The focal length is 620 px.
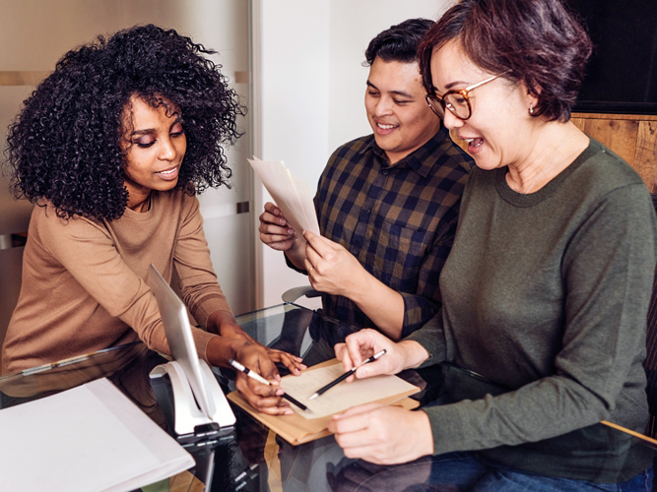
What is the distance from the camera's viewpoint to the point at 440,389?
122 centimetres

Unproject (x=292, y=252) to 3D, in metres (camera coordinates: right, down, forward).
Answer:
(-0.11, 0.02, 1.91)

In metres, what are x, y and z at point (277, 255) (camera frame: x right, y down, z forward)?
(-0.26, 0.05, 3.12)

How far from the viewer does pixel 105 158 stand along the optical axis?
1429 millimetres

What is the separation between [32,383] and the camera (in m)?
1.21

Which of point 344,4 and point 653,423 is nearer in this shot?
point 653,423

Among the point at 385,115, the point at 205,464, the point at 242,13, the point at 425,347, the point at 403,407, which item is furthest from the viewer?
the point at 242,13

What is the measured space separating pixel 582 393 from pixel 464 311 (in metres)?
0.33

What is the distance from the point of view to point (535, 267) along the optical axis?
1.13 metres

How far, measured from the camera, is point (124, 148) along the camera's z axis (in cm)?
145

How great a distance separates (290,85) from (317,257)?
1.70 metres

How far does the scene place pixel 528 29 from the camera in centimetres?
107

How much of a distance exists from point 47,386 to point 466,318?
85 cm

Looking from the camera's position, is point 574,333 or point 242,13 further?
point 242,13

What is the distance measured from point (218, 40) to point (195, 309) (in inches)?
62.1

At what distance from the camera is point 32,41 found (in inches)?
87.5

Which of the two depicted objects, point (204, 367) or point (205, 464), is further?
point (204, 367)

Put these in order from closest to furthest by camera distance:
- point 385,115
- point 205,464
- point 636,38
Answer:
point 205,464
point 385,115
point 636,38

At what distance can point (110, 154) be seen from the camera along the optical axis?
4.69 ft

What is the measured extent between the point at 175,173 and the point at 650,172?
4.97 ft

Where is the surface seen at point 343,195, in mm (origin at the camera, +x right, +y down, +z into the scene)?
(43, -155, 1917)

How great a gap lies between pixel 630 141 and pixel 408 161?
2.84 feet

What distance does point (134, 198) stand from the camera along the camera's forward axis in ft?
5.09
